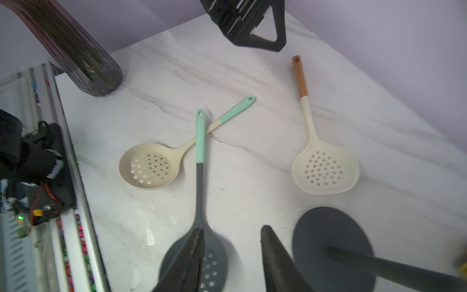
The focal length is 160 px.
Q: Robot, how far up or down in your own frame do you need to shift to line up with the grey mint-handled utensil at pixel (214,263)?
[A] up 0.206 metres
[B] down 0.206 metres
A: B
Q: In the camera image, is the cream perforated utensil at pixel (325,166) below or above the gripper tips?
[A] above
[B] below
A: A
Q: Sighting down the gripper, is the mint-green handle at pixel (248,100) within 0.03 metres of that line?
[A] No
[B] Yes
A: A
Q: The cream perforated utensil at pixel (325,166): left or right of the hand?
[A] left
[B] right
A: B
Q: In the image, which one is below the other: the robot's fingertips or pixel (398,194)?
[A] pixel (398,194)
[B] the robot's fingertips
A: B
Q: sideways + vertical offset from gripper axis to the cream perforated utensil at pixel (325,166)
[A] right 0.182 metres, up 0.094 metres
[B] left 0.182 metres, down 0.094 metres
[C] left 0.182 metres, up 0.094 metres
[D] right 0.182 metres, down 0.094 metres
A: D
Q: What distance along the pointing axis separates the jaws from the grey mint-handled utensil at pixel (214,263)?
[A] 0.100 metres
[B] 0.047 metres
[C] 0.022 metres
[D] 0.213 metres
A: A
